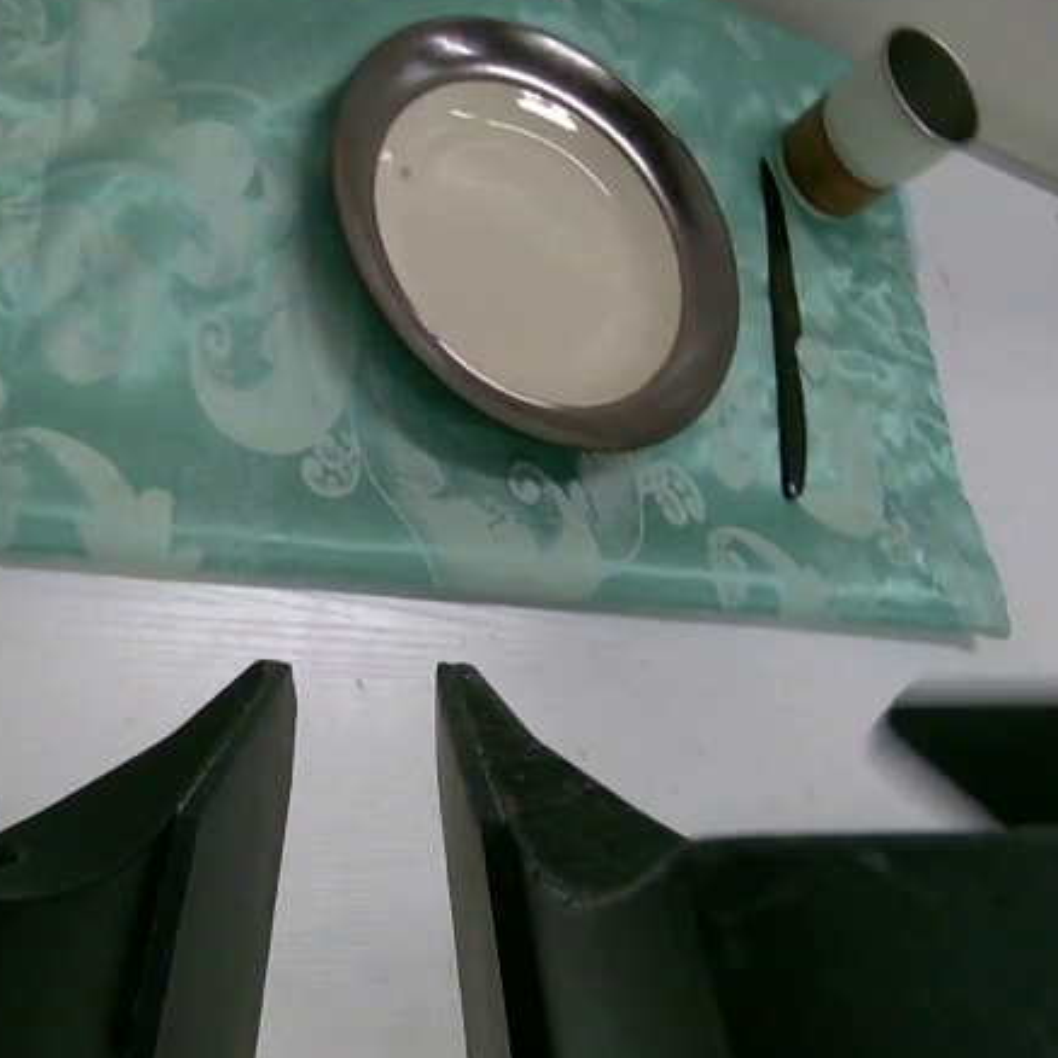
1. What width must the gripper clear to close on the cup? I need it in m. Digits only.
0.066
2. Check which of the plate and the knife is farther from the camera.
knife
3. Tell me the distance from the viewpoint to the cup. I need it in m. Digits only.
0.500
